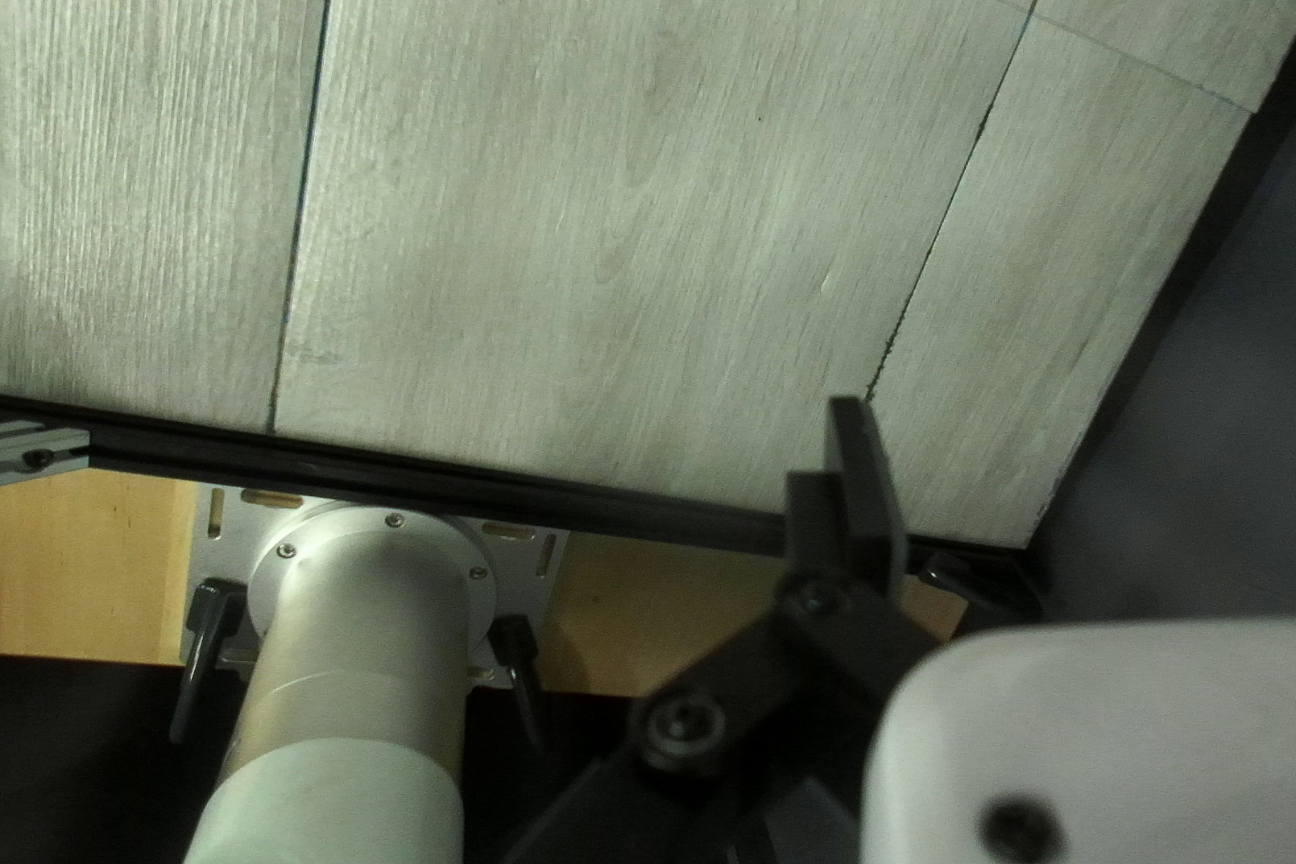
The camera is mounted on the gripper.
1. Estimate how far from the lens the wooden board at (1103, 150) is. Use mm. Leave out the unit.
466
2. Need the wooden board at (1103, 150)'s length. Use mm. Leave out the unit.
295
